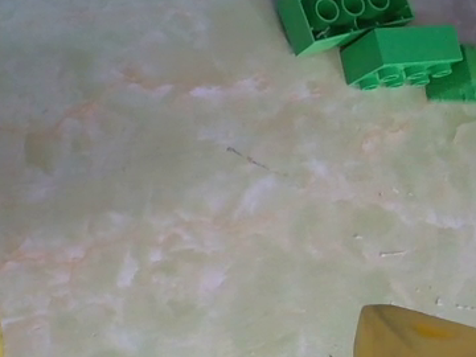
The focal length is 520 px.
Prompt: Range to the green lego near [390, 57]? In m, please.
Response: The green lego near [390, 57] sits 0.249 m from the camera.

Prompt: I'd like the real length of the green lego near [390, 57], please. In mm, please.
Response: At full length, the green lego near [390, 57] measures close to 57 mm.

